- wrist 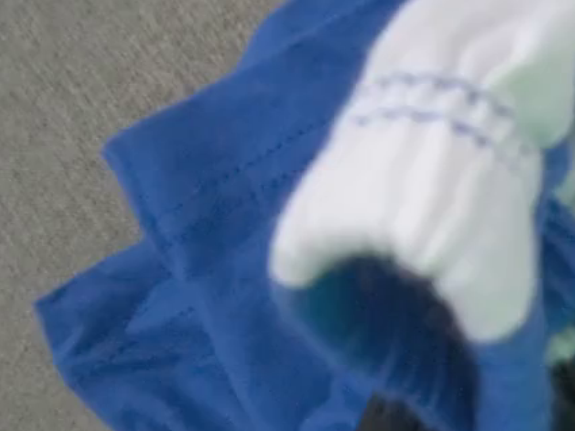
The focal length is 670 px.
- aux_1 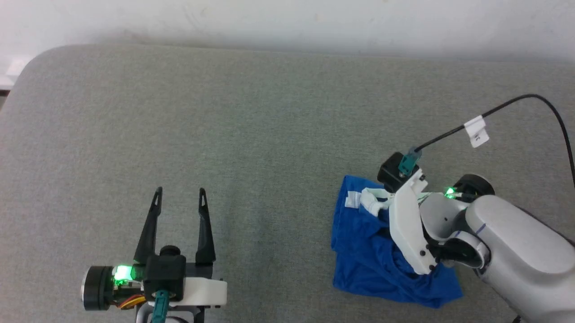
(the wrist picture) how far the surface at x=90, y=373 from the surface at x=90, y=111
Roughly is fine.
59 mm
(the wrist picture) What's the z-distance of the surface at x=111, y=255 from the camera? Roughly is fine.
165 mm
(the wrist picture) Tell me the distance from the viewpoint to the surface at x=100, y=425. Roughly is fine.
180 mm
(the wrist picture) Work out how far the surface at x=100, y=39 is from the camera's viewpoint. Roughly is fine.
165 mm
